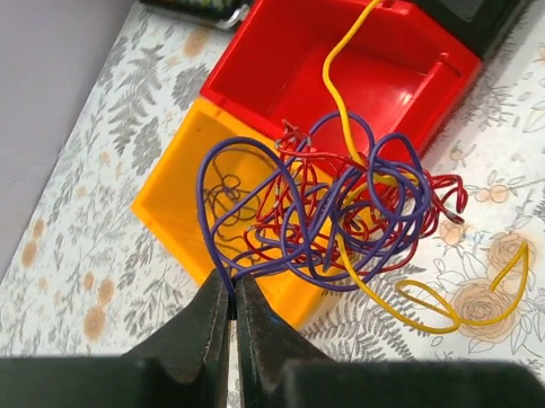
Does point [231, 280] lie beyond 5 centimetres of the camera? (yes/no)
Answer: Yes.
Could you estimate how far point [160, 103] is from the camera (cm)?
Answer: Approx. 54.3 centimetres.
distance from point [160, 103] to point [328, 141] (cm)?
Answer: Approx. 24.8 centimetres.
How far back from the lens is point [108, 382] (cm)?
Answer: Approx. 3.1 centimetres.
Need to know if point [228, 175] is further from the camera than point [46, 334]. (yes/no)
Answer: No.
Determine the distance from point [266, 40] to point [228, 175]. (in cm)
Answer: Approx. 12.6 centimetres.
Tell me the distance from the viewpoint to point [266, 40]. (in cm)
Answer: Approx. 39.5 centimetres.
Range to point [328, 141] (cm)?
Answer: Approx. 39.6 centimetres.
